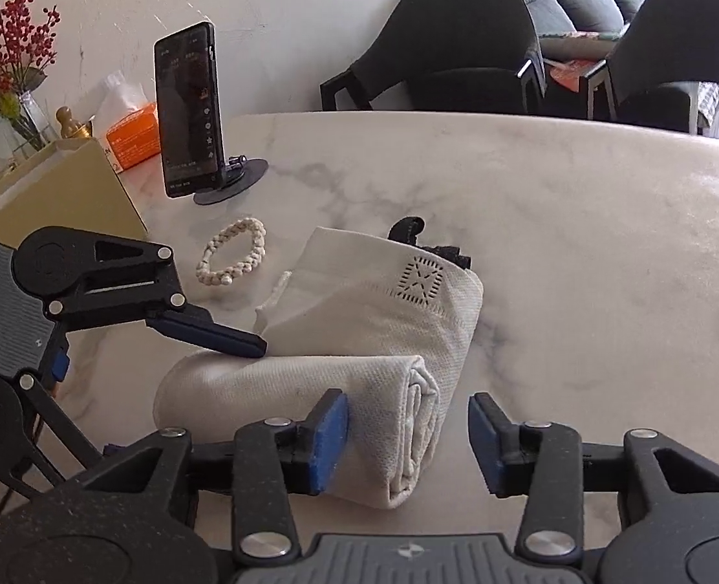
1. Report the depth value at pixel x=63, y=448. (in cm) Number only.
26.8
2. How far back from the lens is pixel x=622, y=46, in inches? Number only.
29.1
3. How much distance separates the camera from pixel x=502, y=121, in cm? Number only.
41.6
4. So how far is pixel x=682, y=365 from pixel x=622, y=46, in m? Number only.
0.836
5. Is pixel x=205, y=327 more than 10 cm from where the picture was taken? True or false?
true
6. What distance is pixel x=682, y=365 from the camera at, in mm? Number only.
178
